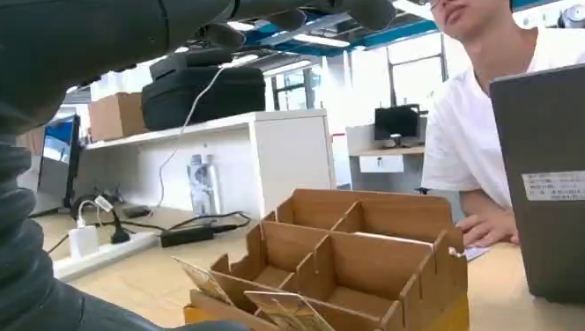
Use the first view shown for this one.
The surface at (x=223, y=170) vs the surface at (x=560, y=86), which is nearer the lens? the surface at (x=560, y=86)
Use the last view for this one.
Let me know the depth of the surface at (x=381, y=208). about 366 mm
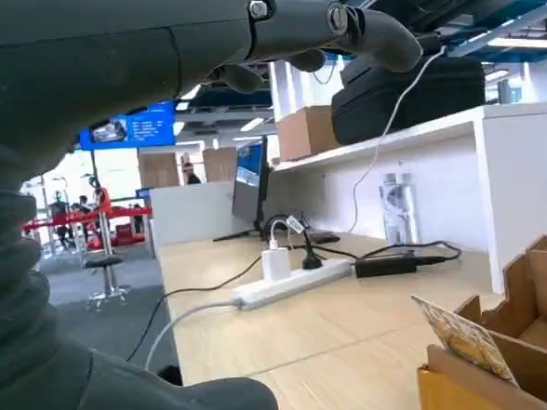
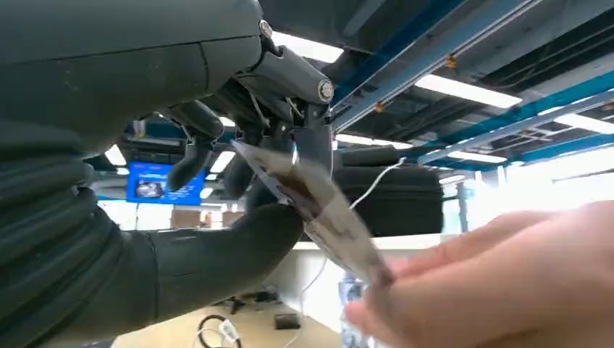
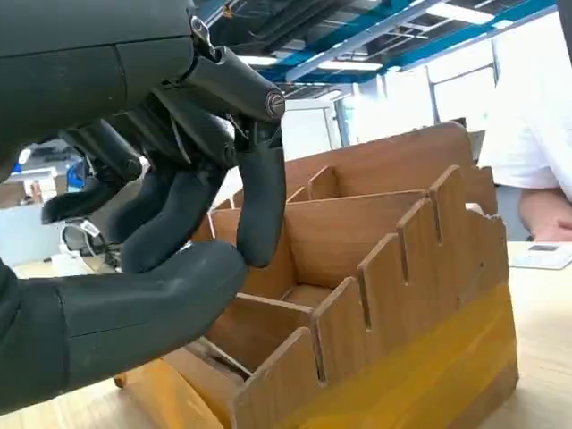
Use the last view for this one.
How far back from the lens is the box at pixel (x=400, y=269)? about 150 mm
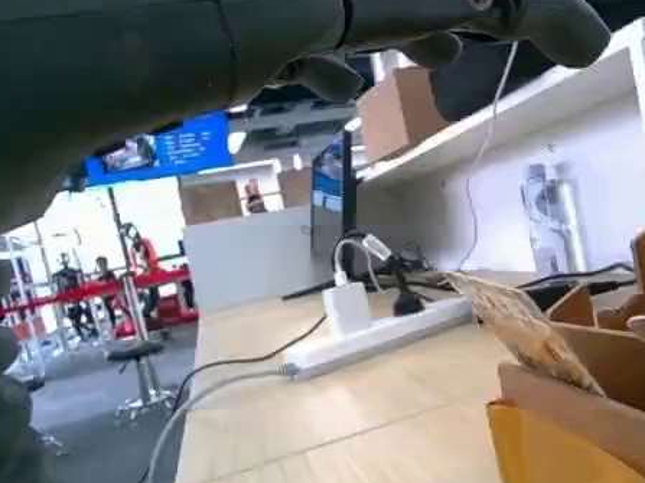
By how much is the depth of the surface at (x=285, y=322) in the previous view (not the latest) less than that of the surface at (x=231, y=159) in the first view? 848 mm
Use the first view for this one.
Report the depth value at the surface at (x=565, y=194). about 324 mm
